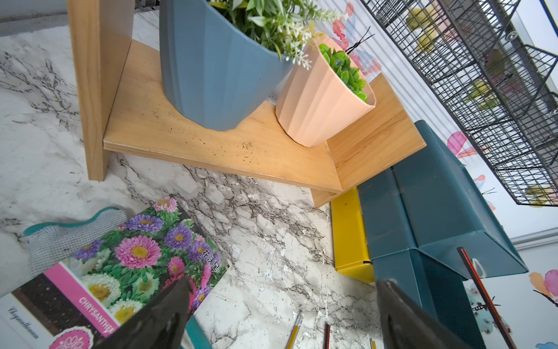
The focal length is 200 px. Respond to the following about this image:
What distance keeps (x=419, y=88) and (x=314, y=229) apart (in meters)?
0.393

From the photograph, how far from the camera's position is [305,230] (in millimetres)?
364

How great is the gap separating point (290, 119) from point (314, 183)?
0.343 ft

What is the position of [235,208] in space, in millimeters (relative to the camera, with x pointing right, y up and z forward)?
(-66, -49, 300)

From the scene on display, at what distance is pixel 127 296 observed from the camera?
0.563 ft

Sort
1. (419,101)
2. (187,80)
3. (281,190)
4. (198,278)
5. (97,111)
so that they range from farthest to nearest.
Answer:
(419,101) → (281,190) → (198,278) → (187,80) → (97,111)

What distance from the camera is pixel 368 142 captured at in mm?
339

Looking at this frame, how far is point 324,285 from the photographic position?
1.082 ft

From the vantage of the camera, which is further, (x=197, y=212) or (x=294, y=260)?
(x=294, y=260)

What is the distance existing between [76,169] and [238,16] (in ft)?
0.727

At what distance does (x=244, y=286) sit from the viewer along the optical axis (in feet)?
0.833

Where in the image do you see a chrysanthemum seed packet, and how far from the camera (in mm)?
(126,251), 187 mm

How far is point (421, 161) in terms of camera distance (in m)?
0.308

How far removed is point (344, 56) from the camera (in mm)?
279

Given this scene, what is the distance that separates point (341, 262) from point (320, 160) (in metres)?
0.177

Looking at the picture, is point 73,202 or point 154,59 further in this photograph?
point 154,59

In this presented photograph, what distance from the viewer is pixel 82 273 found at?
0.529 feet

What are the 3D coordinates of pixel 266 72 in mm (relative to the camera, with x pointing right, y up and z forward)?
(-11, 87, 181)
